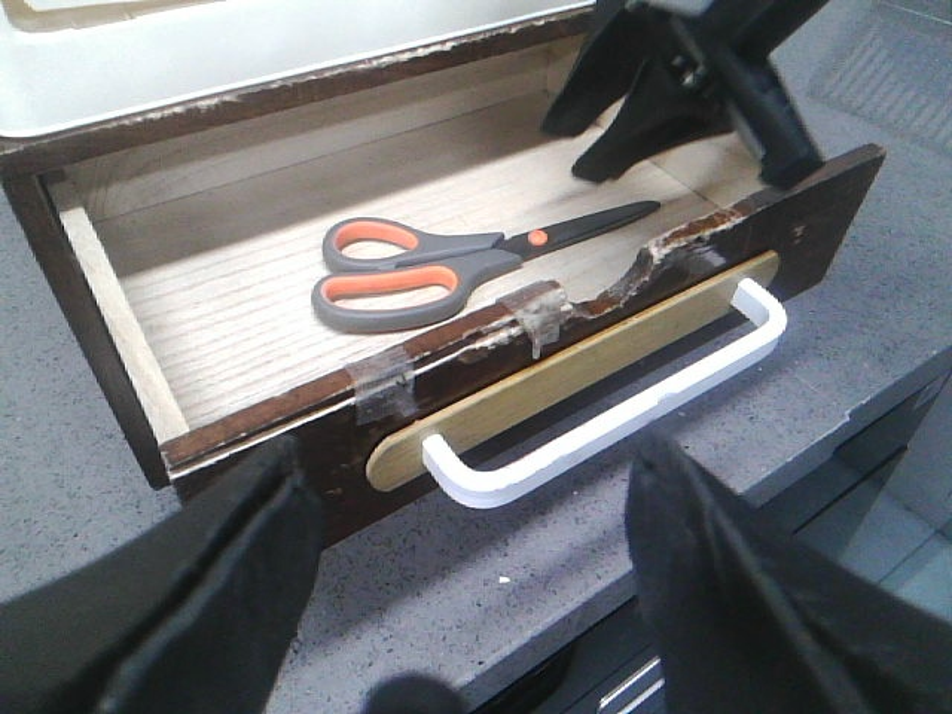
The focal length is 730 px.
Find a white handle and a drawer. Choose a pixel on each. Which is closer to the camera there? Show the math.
White handle: at (478, 490), depth ≈ 23.5 cm
Drawer: at (176, 244), depth ≈ 37.0 cm
Depths: 23.5 < 37.0
Closer to the camera: white handle
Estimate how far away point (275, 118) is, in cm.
39.9
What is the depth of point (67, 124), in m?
0.28
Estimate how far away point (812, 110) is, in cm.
72.9
